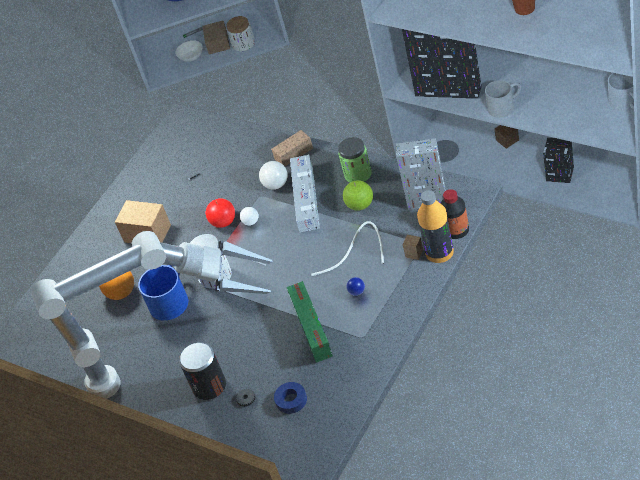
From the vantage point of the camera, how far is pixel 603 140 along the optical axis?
12.758 feet

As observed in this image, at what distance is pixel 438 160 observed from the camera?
297.3 cm

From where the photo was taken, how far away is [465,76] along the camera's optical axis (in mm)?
4044

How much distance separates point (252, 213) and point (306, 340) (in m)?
0.376

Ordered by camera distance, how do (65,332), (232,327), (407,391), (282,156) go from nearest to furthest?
(65,332), (232,327), (282,156), (407,391)

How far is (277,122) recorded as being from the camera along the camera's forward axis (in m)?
4.673

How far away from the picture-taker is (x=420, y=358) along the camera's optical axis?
3.904 metres

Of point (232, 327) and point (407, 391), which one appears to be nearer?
point (232, 327)

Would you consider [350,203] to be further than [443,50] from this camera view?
No

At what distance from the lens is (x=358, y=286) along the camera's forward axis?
9.615ft

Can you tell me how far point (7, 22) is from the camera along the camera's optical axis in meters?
5.361

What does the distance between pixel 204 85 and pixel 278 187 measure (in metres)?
1.763

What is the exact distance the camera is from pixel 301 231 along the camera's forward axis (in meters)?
3.110

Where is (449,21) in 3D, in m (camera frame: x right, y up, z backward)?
(0.369, 0.622, -3.890)

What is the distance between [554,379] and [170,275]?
125.9 centimetres

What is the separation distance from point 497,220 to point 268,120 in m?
0.946

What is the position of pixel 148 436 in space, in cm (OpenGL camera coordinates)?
(-32.1, -36.8, -255.8)
